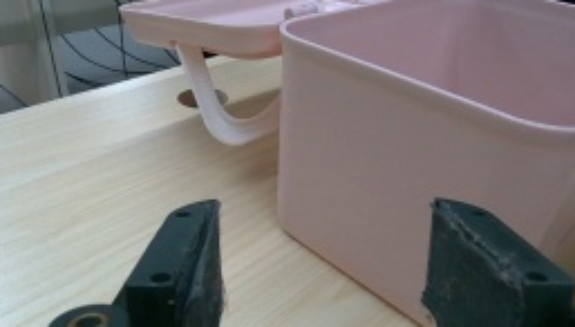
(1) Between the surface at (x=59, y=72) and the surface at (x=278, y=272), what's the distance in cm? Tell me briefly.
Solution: Roughly 154.4 cm.
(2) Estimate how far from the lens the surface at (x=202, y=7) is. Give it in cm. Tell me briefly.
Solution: 40.5 cm, roughly.
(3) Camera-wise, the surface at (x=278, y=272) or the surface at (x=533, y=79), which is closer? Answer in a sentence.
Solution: The surface at (x=278, y=272) sits closer.
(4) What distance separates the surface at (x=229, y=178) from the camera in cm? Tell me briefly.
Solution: Roughly 36.3 cm.
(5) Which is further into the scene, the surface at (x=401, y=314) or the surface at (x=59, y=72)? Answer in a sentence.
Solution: The surface at (x=59, y=72) is further.
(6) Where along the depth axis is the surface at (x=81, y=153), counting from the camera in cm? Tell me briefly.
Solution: Roughly 37.9 cm from the viewpoint.
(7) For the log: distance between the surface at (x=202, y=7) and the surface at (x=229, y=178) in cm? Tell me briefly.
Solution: ~14.6 cm
